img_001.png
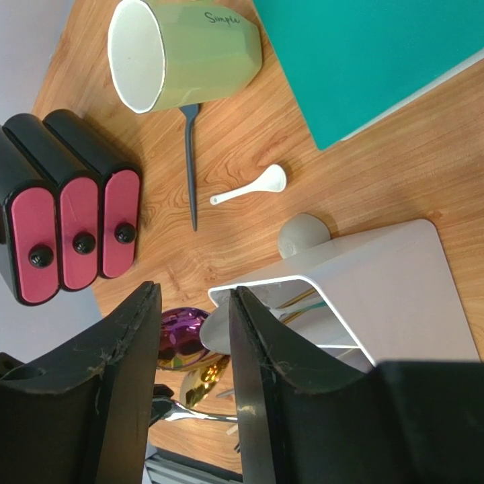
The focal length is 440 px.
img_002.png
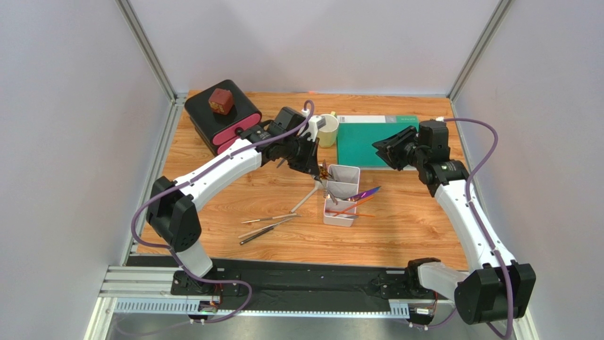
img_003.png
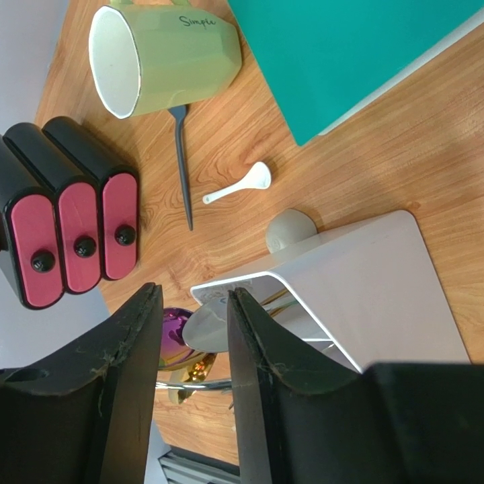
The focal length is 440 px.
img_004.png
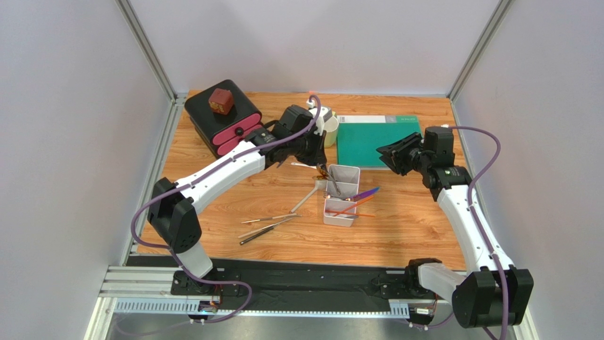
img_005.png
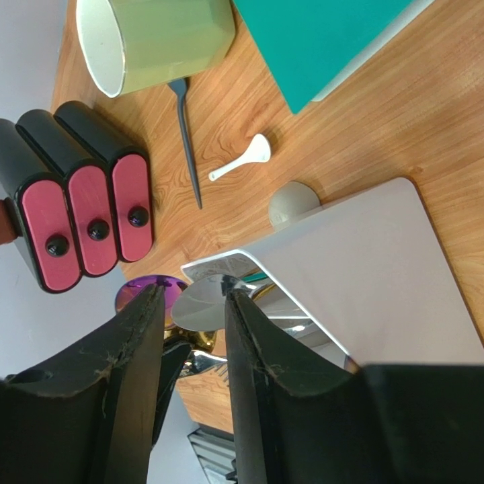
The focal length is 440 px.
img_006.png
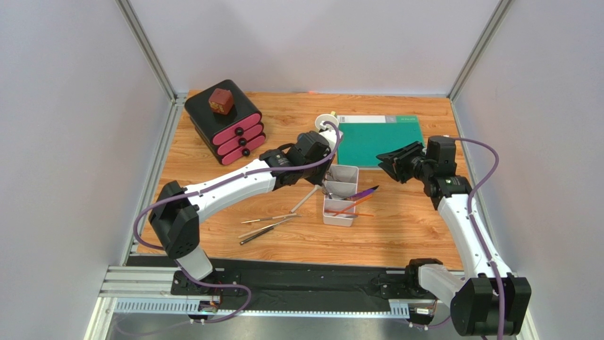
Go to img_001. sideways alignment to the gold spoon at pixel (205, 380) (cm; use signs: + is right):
0.9
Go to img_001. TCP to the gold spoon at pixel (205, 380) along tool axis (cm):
3.3
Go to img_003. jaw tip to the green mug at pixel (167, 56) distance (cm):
22.9
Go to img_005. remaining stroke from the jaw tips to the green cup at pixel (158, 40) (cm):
22.9
